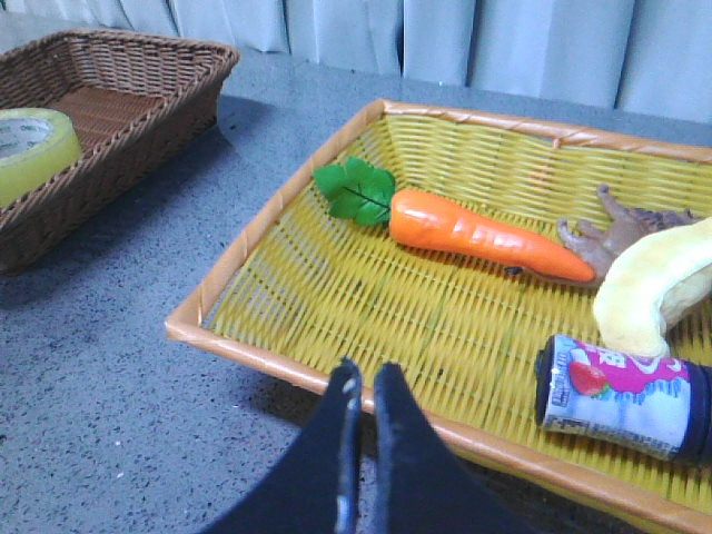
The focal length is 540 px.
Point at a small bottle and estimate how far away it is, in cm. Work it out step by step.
Location: (646, 405)
Edges: (617, 443), (635, 356)
Size in the image = sqrt((635 - 617)^2 + (443 - 356)^2) = 89 px
True size ≈ 4.2 cm
Distance from the camera = focal length * true size / size in the image = 540 * 4.2 / 89 = 25.5 cm
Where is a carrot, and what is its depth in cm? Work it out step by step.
Location: (428, 221)
Edges: (390, 213), (571, 251)
Size in the image = sqrt((571 - 390)^2 + (251 - 213)^2) = 185 px
True size ≈ 12.2 cm
Distance from the camera = focal length * true size / size in the image = 540 * 12.2 / 185 = 35.6 cm
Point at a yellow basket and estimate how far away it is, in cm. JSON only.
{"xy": [309, 289], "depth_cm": 35.3}
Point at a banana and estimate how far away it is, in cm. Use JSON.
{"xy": [659, 278], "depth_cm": 31.6}
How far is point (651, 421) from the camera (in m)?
0.248
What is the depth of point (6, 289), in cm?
38.5
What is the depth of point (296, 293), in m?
0.343
